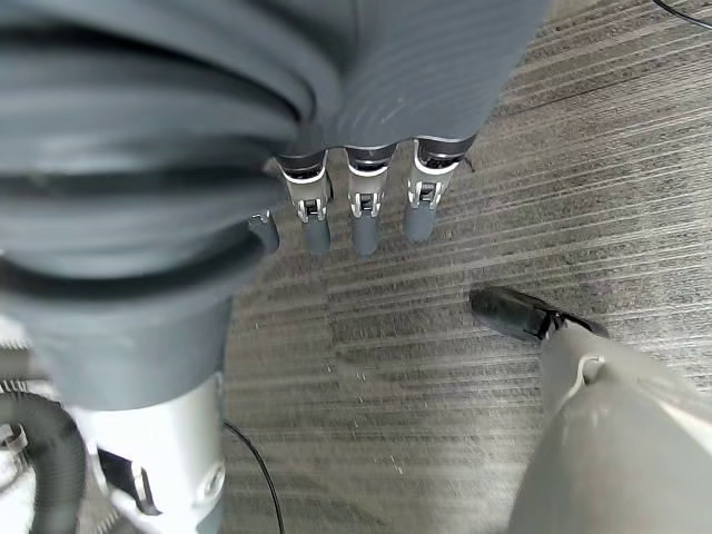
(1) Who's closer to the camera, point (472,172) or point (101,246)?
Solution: point (101,246)
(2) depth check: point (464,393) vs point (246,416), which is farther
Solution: point (246,416)
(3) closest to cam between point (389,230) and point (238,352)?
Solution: point (389,230)
